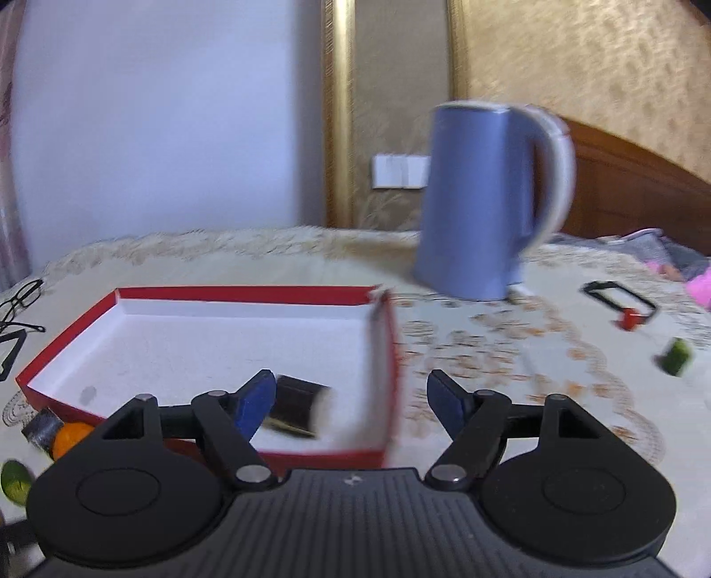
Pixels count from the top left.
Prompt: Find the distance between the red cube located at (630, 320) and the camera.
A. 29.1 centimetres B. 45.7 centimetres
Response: A

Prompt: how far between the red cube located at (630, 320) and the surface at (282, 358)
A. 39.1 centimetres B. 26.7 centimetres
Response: A

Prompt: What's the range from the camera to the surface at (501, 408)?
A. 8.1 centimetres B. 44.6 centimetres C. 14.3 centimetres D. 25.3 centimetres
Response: A

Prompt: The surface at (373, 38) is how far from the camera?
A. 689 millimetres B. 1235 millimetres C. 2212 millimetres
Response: A

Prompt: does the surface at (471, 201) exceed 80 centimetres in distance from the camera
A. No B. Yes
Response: A

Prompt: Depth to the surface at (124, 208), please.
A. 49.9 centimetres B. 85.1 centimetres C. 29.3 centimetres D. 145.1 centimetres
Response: B

